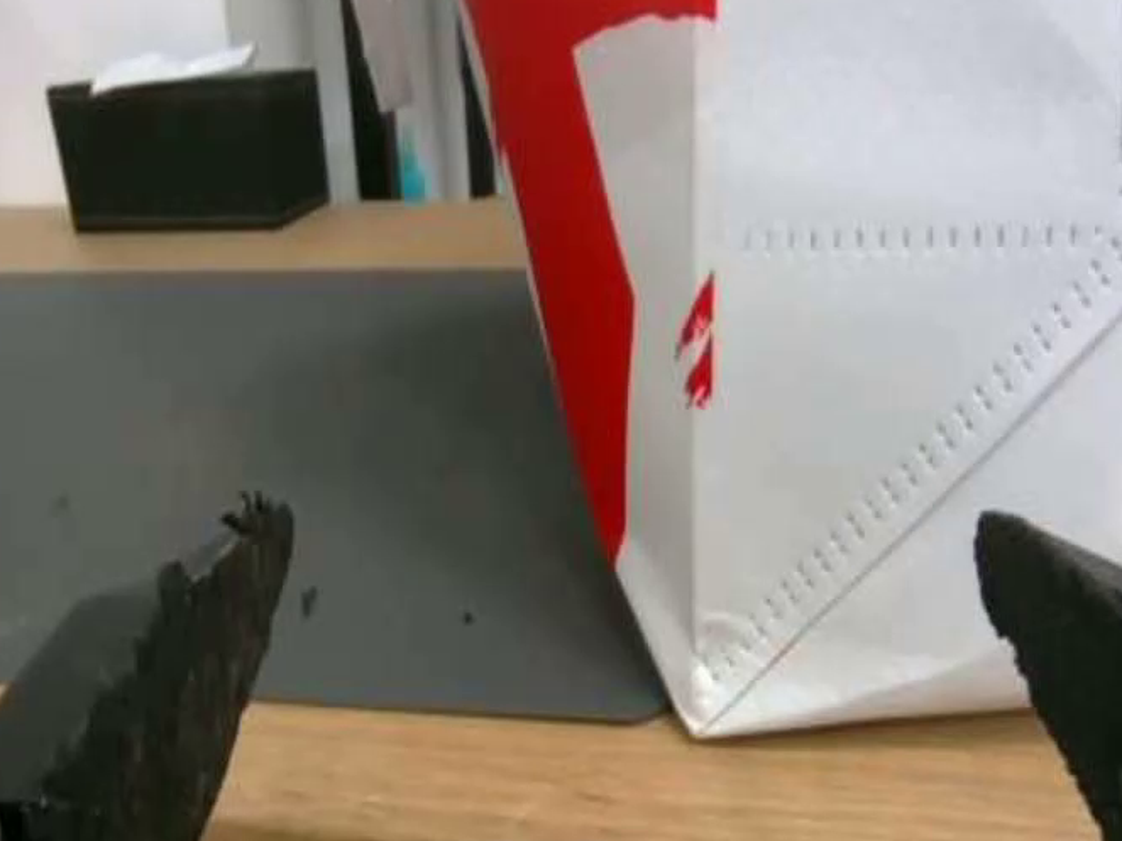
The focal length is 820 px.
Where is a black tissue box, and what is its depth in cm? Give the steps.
Position in the image: (203, 153)
Opposite edges: (62, 162), (322, 146)
Size in pixels = √((322 − 62)² + (162 − 146)²) = 260 px
Physical size ≈ 22.6 cm
Depth = focal length × physical size / size in pixels = 820 × 22.6 / 260 = 71.3 cm
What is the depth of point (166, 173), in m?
0.719
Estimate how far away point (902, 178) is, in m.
0.211
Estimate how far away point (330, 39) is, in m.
1.002
